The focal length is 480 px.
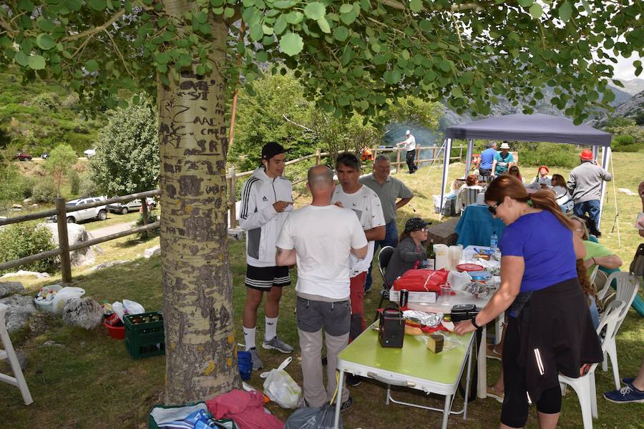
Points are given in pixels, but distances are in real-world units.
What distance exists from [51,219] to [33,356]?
123 ft

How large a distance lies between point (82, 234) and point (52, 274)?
3.14 meters

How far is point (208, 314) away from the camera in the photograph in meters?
3.14

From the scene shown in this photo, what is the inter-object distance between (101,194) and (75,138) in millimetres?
48769

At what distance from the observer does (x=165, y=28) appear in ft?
8.27

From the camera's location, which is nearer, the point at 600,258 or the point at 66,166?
the point at 600,258

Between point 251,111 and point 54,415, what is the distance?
118ft

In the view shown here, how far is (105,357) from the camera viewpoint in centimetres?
457

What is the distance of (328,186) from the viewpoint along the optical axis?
10.4 feet

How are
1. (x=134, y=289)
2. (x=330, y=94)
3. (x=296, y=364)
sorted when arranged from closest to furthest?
(x=330, y=94), (x=296, y=364), (x=134, y=289)

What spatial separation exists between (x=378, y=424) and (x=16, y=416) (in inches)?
105

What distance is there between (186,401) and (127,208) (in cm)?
3981

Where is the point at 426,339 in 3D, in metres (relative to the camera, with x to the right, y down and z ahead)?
(0.66, 0.80, 3.08)

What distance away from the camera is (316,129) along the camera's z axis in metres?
16.2

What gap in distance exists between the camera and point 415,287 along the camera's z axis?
3.71 m

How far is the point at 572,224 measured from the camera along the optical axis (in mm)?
2777

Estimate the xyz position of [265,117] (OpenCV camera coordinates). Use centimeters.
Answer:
(-448, -763, 3794)

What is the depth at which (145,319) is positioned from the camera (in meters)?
4.68

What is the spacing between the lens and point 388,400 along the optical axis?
12.4 ft

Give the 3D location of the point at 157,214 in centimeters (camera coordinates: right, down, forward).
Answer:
(-1129, 2, 3316)

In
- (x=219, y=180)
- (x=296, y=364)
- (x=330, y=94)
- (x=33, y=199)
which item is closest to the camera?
(x=219, y=180)

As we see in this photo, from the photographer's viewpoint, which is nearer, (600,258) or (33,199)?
(600,258)

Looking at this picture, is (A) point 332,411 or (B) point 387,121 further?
(B) point 387,121
